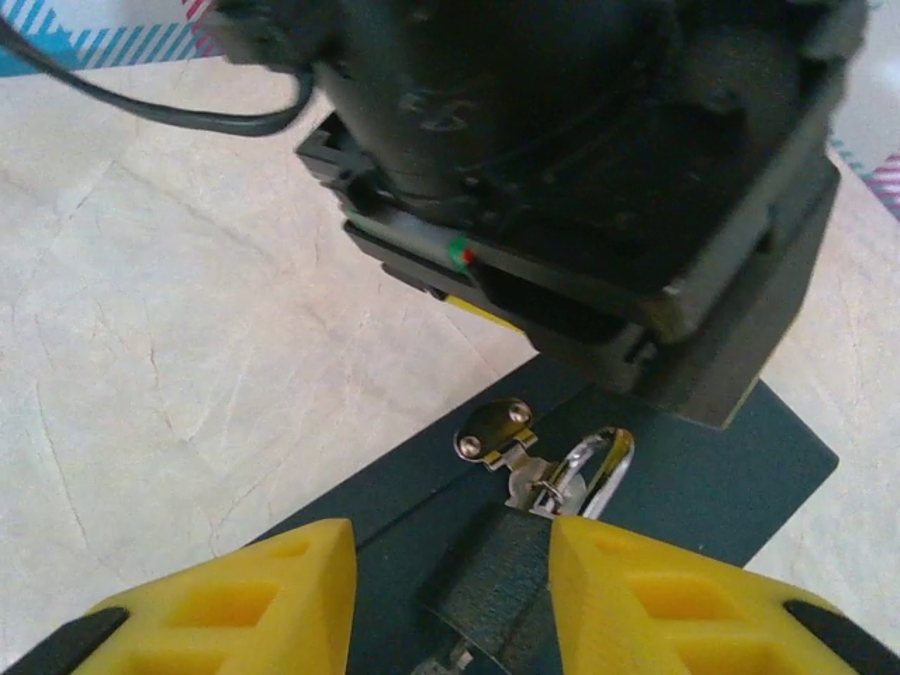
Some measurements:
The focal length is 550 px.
1. Could you tell me how far to the left or right the brass clasp at pixel column 495, row 429 is from the fingers?
right by 1.2 centimeters
2. Estimate how much forward motion is left before the fingertips draw level with the brass clasp at pixel column 495, row 429.
A: 5.0 centimeters B: 2.5 centimeters
A
